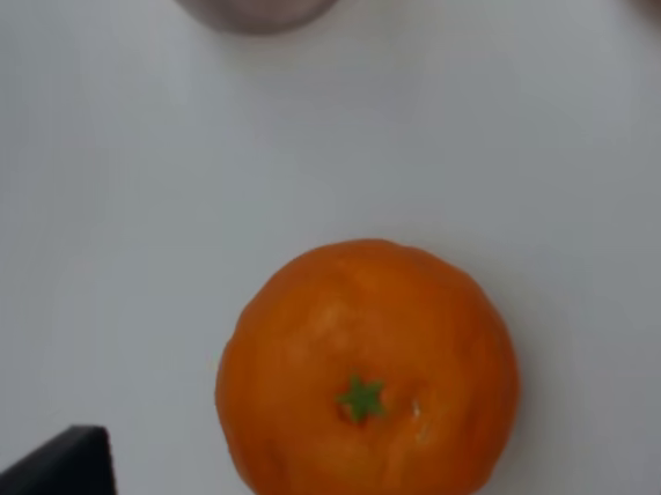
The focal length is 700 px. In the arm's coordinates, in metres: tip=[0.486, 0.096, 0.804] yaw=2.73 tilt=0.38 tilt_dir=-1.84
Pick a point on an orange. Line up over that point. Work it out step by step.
Orange: pixel (368, 384)
Spot straight below the gripper: (398, 426)
Error right in the image ≈ -0.007 m
Error up in the image ≈ 0.008 m
Image right, in the arm's axes = (cos(yaw), sin(yaw)) = (cos(2.73), sin(2.73)) = (-0.916, 0.400)
Image up, in the arm's axes = (-sin(yaw), cos(yaw)) = (-0.400, -0.916)
Move = error right × image right + error up × image up = -0.007 × (-0.916, 0.400) + 0.008 × (-0.400, -0.916) = (0.003, -0.010) m
New position = tip + move = (0.486, 0.096) + (0.003, -0.010) = (0.489, 0.086) m
Distance to move = √(0.003² + (-0.010)²) = 0.010 m
Lined up already (within 0.02 m)? 0.010 < 0.02, so yes
